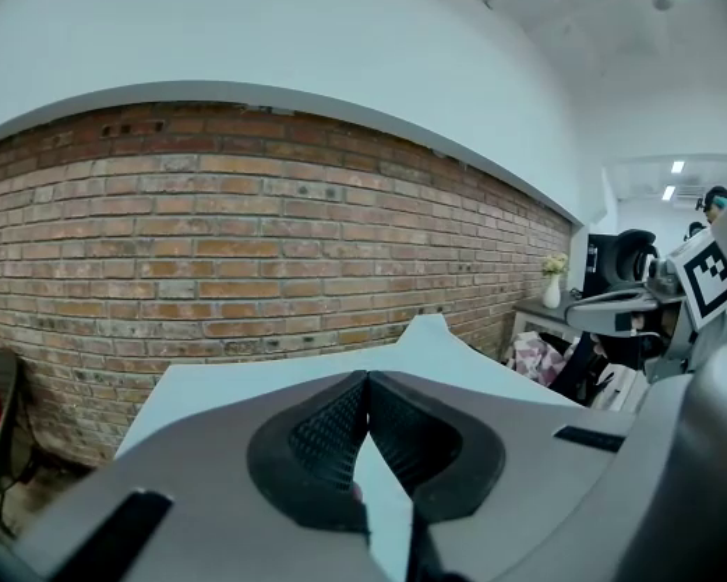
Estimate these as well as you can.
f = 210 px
### please estimate depth for the point at <370, 419>
Report lengths in cm.
10.6 cm or so.

### closer one? the point at <257, 296> / the point at <516, 194>
The point at <257, 296> is closer.

### How far is the point at <242, 246> from where the picture was taken, in cm?
The camera is 52.0 cm from the point at <242, 246>.

### Is the point at <374, 357> less than 30 cm out from the lens? Write 1 for yes and 0 for no.
0

### quick q: the point at <381, 95> under 80 cm from the cam? Write 1 for yes and 0 for no.
1

### The point at <219, 256> is less than 36 cm from camera, true? Write 1 for yes and 0 for no.
0

